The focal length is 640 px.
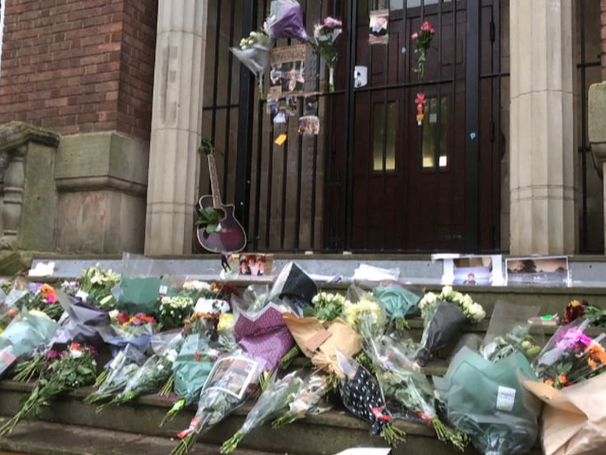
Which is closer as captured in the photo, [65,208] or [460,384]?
[460,384]

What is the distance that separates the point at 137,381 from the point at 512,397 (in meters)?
1.86

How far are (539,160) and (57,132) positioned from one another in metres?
4.67

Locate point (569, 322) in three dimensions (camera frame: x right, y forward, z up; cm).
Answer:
(137, 328, -49)

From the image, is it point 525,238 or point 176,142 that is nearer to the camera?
point 525,238

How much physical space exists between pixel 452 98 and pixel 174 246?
3.19 meters

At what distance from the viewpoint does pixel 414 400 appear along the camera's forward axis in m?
2.80

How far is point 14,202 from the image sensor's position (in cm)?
612

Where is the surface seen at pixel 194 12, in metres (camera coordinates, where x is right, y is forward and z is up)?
(-1.10, 6.55, 2.18)

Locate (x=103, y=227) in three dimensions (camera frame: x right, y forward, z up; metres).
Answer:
(-1.95, 6.33, 0.00)

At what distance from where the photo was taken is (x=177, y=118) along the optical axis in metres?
6.40

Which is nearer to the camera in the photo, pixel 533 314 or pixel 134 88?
pixel 533 314

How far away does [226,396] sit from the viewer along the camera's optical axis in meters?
2.96

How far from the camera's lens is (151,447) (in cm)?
297

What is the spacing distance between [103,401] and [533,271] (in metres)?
2.83

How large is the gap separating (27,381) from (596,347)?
2973mm

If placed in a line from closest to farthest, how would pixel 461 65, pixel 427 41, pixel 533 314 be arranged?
pixel 533 314 < pixel 427 41 < pixel 461 65

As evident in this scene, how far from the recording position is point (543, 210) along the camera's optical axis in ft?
16.4

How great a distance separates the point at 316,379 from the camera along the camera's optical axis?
308 cm

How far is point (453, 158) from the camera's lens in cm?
663

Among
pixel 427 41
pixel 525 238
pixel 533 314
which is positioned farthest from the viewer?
pixel 427 41

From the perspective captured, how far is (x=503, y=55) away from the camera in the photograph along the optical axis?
7.37 metres

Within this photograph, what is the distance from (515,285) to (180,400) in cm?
226
